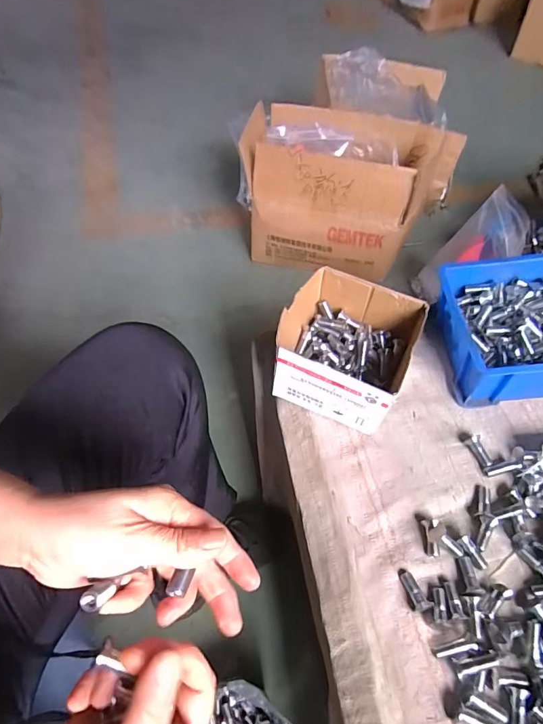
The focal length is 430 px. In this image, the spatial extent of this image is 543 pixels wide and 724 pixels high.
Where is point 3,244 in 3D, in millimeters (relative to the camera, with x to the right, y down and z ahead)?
(-690, -287, 1177)

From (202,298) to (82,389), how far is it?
70.1 cm

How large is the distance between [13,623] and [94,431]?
183mm

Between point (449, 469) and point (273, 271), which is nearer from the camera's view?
point (449, 469)

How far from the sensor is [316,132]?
1.08 meters

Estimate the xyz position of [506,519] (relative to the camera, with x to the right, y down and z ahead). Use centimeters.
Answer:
(24.6, 16.6, 42.1)

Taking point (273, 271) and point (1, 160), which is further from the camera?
point (1, 160)

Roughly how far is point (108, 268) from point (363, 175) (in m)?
0.64

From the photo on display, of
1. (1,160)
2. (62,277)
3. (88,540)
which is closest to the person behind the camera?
(88,540)

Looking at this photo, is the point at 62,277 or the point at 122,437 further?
the point at 62,277

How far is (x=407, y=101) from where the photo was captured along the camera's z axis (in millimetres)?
1172

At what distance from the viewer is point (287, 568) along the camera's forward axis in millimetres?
635

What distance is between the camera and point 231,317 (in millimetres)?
1019

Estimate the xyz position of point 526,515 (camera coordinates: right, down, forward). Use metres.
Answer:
(0.267, 0.163, 0.421)

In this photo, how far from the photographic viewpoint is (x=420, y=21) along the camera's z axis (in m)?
2.39

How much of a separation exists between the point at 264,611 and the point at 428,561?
351 millimetres

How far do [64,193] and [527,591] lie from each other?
1.53 m

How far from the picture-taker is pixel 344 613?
1.164ft

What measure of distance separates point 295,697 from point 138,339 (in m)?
0.55

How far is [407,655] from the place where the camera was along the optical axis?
1.095ft

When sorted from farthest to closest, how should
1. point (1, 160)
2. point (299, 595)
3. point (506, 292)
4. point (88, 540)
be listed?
point (1, 160) > point (299, 595) > point (506, 292) > point (88, 540)

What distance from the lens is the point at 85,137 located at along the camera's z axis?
159.1cm

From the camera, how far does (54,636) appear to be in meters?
0.38
